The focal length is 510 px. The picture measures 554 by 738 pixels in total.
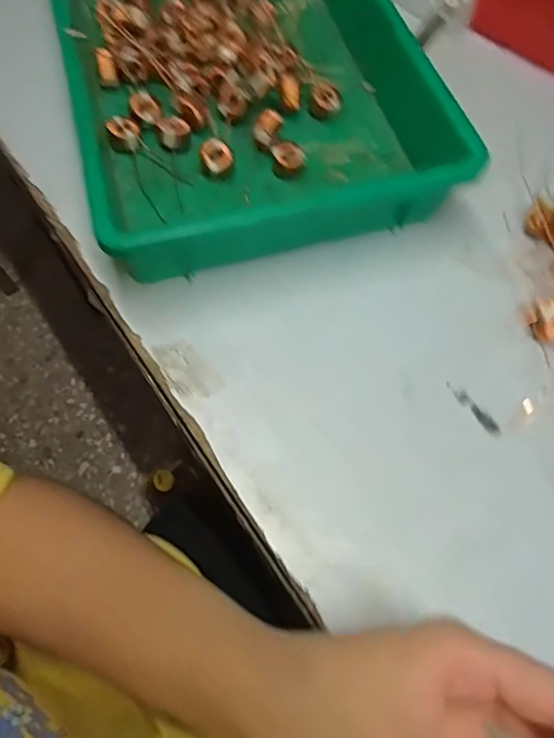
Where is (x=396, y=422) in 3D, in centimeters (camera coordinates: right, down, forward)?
(7.3, 3.3, 31.8)

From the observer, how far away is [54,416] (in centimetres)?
103.6

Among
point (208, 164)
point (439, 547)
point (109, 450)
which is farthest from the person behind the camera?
point (109, 450)

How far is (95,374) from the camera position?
1120 mm

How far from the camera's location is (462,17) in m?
0.466

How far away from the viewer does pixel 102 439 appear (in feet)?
3.389

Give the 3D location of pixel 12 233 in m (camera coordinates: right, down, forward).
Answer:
(-0.604, -0.308, 1.153)

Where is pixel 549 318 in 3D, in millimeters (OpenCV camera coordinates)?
(169, -31, 319)

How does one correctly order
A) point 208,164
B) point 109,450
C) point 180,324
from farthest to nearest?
1. point 109,450
2. point 208,164
3. point 180,324

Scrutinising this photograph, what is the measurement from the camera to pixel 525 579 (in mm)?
281

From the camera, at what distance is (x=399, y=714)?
167 millimetres

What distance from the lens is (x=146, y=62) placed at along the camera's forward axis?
15.53 inches

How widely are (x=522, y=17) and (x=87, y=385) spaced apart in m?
0.950

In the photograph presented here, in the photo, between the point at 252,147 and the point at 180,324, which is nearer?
the point at 180,324

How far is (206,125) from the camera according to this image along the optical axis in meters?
0.380

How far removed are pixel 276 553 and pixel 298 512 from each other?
0.026 meters

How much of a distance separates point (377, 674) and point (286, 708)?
36 mm

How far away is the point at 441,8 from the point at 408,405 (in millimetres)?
379

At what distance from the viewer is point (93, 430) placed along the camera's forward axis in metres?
1.038

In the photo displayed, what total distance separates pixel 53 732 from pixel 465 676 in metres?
0.168

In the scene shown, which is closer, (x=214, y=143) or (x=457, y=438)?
(x=457, y=438)

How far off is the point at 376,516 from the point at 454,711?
4.41 inches
